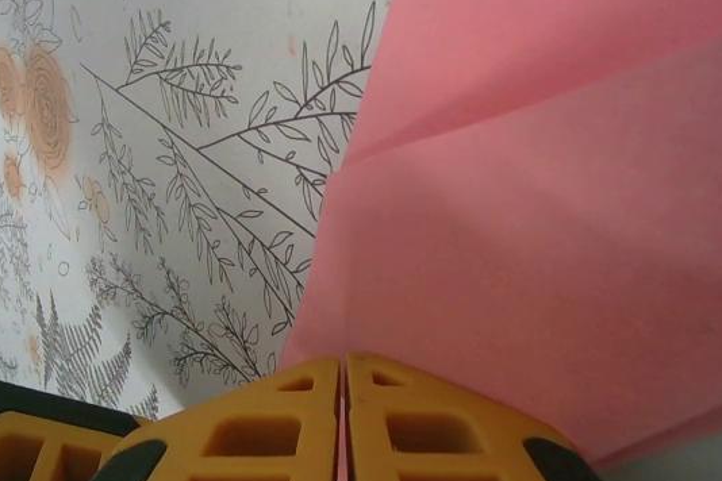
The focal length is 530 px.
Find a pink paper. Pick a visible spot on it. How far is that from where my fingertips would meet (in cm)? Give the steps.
Where the fingertips would meet: at (344, 380), depth ~ 9.4 cm
Pink paper: at (560, 256), depth ~ 6.4 cm
Forward = object depth - fingertip depth = 6.4 - 9.4 = -3.0 cm
Right of the fingertips ~ 2.6 cm
Down from the fingertips ~ -2.6 cm
Total distance = sqrt(forward**2 + right**2 + down**2) = sqrt((-3.0)**2 + 2.6**2 + (-2.6)**2) = 4.7 cm
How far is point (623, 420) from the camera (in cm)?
6.3
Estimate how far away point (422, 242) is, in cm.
7.8
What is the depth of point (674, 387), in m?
0.058
